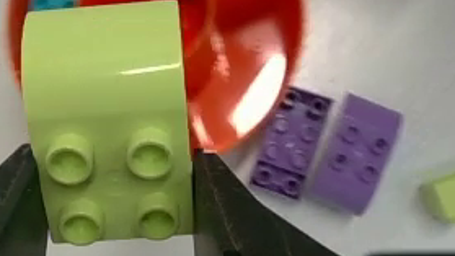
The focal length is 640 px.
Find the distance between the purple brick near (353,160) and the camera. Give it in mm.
Its depth is about 343 mm.
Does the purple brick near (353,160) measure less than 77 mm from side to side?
Yes.
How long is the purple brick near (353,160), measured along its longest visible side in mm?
around 61 mm
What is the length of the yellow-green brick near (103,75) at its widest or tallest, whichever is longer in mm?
It's about 51 mm long.
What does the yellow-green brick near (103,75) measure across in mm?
Close to 32 mm.
